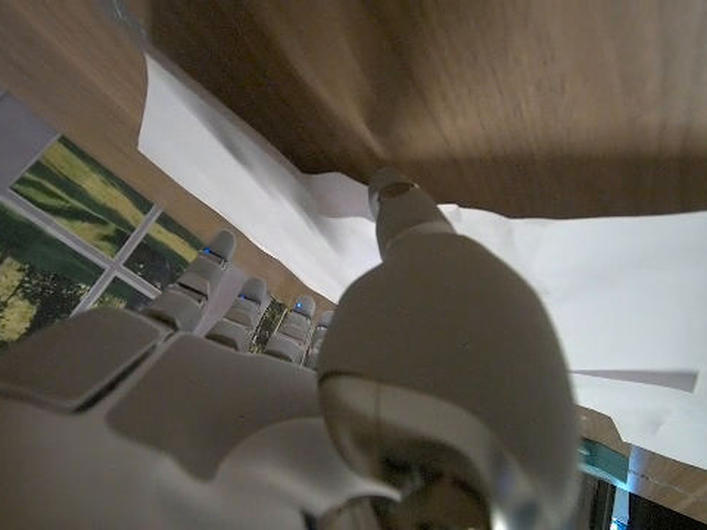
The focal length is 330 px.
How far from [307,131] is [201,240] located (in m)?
0.34

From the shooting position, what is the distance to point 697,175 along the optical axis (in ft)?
0.38

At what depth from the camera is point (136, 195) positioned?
0.38 m

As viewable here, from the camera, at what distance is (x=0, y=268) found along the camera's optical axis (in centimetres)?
28.8

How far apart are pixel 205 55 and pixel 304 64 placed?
0.05 m

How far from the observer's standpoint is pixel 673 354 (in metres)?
0.19

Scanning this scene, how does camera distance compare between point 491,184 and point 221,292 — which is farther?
point 221,292

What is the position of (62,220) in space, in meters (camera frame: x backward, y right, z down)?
(-0.324, -0.313, -0.045)

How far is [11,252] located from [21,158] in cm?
8.7

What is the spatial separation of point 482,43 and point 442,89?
0.74 inches

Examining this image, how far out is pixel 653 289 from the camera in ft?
0.49

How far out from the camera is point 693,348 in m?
0.18

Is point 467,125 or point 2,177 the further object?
point 2,177

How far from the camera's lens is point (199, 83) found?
0.17m

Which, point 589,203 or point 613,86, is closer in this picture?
point 613,86

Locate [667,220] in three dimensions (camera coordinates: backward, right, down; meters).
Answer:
(-0.117, 0.100, -0.013)

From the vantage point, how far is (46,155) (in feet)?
1.02
